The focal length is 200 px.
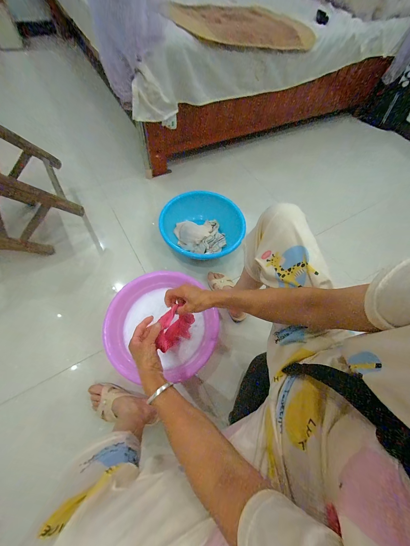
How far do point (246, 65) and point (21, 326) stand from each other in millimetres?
1420

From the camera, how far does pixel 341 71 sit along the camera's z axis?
3.744 ft

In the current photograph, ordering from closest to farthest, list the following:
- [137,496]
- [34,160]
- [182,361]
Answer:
1. [137,496]
2. [182,361]
3. [34,160]

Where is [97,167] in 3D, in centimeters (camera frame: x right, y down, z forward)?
(-55.4, -54.2, 101.3)

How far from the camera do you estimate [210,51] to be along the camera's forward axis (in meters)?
0.743

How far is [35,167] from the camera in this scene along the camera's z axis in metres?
0.811

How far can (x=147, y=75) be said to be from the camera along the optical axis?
69.8cm

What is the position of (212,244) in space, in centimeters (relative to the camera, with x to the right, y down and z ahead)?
(3.2, -12.5, 86.5)

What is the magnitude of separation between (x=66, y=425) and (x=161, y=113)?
46.41 inches

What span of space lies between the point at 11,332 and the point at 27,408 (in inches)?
11.08

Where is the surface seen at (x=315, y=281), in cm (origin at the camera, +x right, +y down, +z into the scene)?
(22.1, 1.8, 39.4)

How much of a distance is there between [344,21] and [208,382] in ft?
6.283

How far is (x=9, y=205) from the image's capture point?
772 mm

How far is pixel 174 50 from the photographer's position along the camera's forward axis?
701mm

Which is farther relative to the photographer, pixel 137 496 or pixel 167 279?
pixel 167 279

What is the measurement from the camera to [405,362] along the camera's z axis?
194 millimetres

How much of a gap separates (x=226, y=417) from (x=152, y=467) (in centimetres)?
38.9

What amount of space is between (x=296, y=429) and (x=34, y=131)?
1291 millimetres

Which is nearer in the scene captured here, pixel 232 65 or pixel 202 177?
pixel 232 65

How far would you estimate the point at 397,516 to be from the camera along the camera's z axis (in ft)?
0.454

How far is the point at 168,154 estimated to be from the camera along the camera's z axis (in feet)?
3.453

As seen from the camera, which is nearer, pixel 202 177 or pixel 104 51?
pixel 104 51

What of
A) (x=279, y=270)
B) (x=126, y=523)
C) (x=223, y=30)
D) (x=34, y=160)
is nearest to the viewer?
(x=126, y=523)
